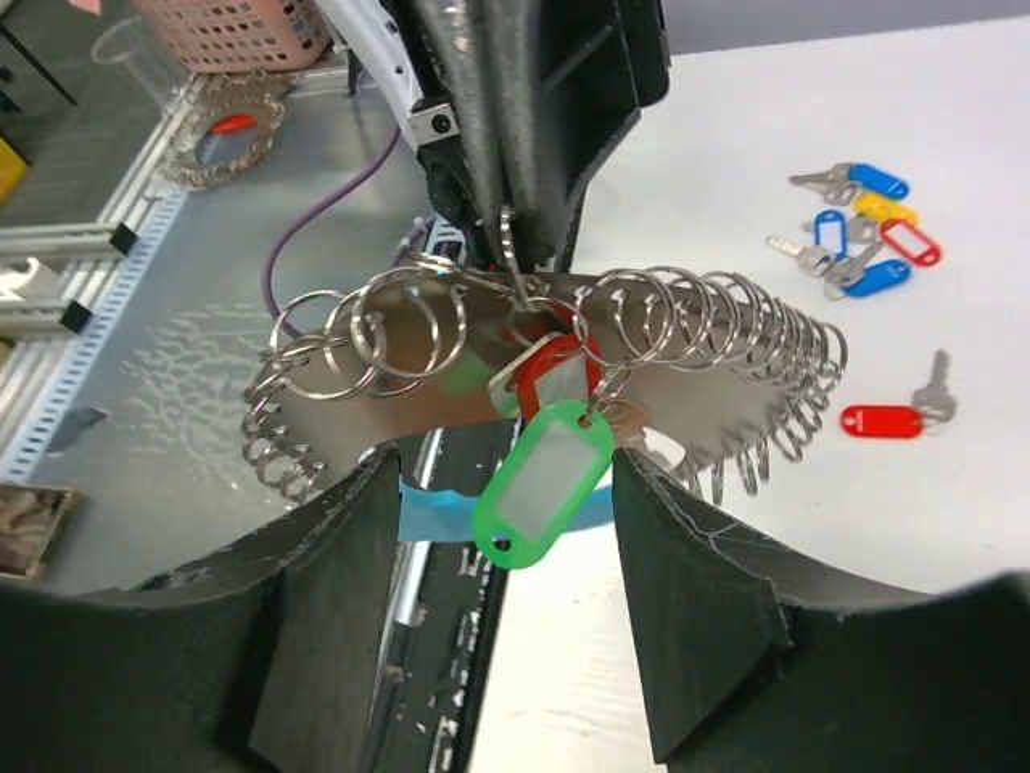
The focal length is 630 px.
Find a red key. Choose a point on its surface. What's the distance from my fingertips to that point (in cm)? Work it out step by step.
Where the fingertips would meet: at (506, 459), depth ~ 14.9 cm
Red key: at (559, 371), depth ~ 14.3 cm
Ahead = object depth - fingertip depth = 14.3 - 14.9 = -0.6 cm
Right of the fingertips ~ 1.2 cm
Down from the fingertips ~ -2.1 cm
Straight-line distance = sqrt(ahead**2 + right**2 + down**2) = sqrt((-0.6)**2 + 1.2**2 + (-2.1)**2) = 2.5 cm
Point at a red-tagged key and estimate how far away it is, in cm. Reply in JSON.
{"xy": [898, 422], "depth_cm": 40.1}
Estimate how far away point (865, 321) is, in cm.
44.4
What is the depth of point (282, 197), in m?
0.682
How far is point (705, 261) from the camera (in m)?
0.504
